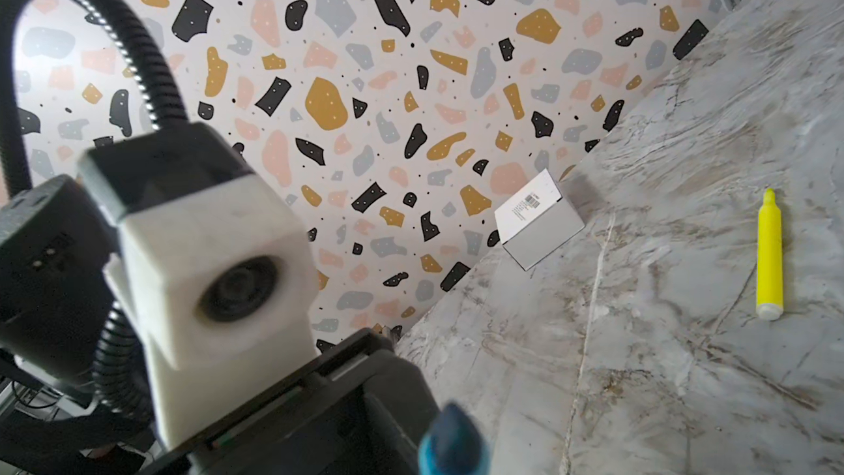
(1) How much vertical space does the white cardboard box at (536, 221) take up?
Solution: ~5.1 cm
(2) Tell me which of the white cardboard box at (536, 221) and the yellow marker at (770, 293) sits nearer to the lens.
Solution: the yellow marker
